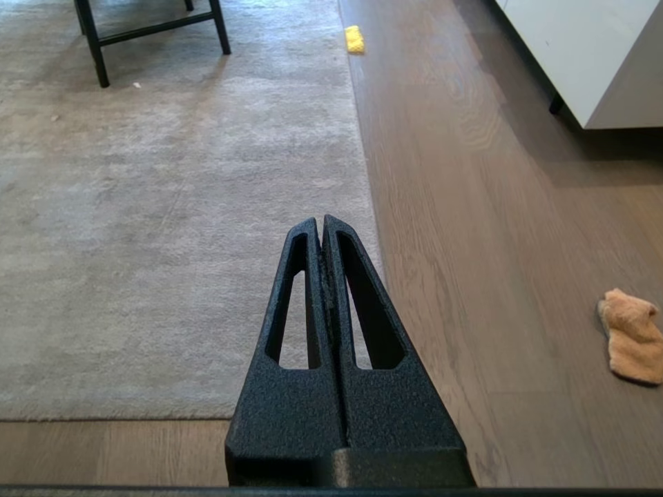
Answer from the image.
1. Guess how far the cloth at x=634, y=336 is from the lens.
75.1cm
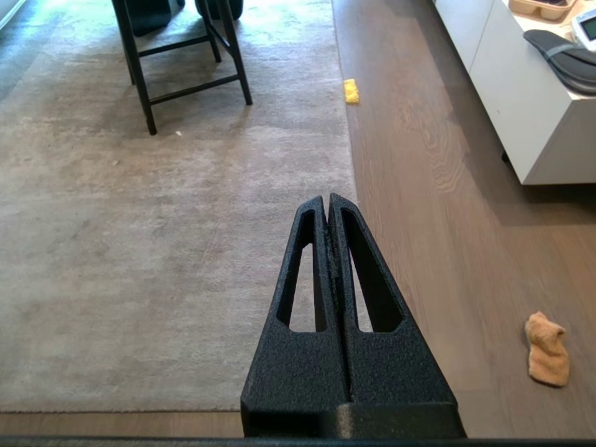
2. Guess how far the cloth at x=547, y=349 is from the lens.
94.4cm
